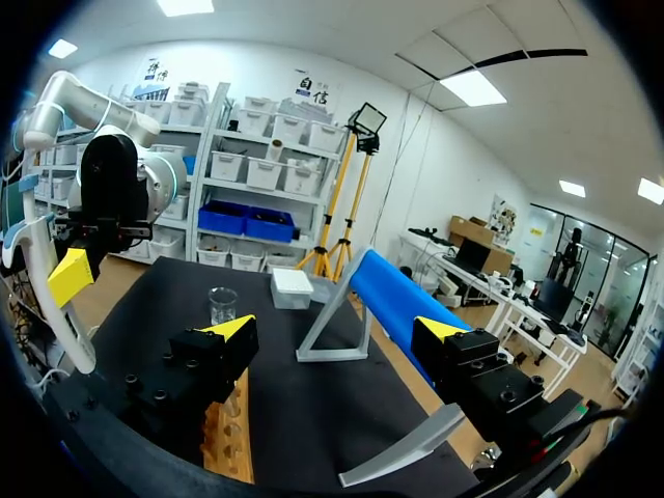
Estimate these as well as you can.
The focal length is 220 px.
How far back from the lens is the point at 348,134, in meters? ~1.77 meters
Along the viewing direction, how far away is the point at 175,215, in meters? ~1.59 meters
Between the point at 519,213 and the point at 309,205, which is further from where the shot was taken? The point at 519,213
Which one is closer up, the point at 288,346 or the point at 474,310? The point at 288,346
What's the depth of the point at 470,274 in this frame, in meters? ~1.58 meters
